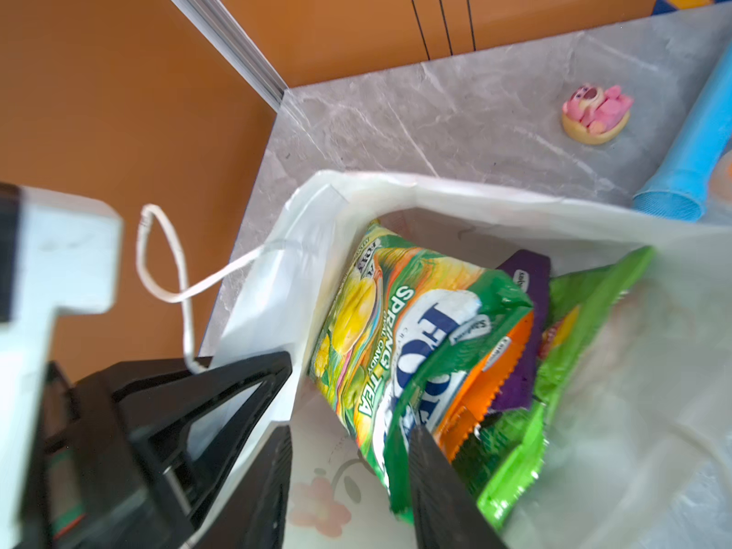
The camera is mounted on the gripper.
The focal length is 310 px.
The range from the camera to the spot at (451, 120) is 45.0 centimeters.
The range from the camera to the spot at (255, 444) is 17.0 centimeters.
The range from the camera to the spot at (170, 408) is 11.5 centimeters.
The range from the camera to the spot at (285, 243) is 14.6 centimeters.
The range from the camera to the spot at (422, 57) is 51.7 centimeters.
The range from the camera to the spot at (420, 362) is 14.6 centimeters.
